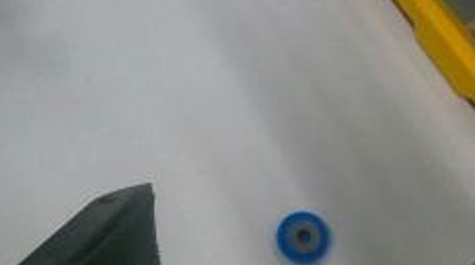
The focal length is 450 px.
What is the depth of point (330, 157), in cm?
26.6
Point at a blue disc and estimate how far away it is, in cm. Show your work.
Pixel: (303, 233)
Endpoints: (278, 238), (330, 238)
Size in pixels = 330 − 278 = 52 px
Physical size ≈ 2.8 cm
Distance from the camera = focal length × physical size / size in pixels = 450 × 2.8 / 52 = 24.2 cm
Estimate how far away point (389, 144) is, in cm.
27.1
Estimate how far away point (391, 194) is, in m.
0.260
